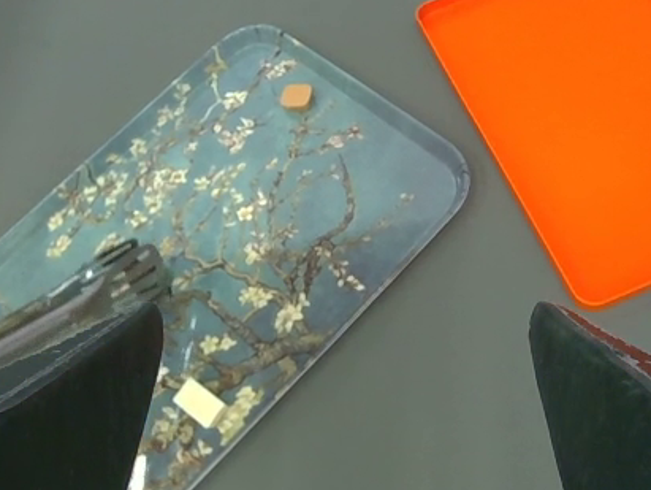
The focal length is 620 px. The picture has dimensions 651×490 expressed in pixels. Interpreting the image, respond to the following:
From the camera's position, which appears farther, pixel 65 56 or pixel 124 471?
pixel 65 56

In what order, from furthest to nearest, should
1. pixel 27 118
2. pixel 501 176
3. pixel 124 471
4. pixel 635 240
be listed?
1. pixel 27 118
2. pixel 501 176
3. pixel 635 240
4. pixel 124 471

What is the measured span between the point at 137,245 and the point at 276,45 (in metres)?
0.236

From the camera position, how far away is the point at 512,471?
0.393 m

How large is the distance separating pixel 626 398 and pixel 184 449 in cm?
41.4

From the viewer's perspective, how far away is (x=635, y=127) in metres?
0.466

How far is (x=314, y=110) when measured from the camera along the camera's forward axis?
0.558 m

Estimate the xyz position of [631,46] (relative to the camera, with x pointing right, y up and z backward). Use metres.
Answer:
(0.255, 0.165, -0.497)

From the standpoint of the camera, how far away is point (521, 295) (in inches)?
17.23

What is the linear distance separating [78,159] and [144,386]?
538mm

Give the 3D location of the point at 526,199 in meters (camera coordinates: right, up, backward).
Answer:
(0.154, 0.035, -0.467)

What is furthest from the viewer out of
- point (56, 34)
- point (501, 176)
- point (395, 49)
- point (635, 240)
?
point (56, 34)

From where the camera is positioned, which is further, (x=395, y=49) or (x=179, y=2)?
(x=179, y=2)

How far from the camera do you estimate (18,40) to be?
0.737 m

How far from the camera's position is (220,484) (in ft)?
1.458

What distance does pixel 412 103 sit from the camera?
1.756ft

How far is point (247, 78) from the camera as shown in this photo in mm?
600

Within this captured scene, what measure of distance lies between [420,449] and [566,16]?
38.5 centimetres

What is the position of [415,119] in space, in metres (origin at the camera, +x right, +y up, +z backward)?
(0.075, 0.104, -0.511)

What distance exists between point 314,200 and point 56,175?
0.279 metres

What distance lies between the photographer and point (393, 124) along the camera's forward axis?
1.725ft

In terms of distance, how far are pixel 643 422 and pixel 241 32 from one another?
588 mm

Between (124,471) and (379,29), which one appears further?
(379,29)
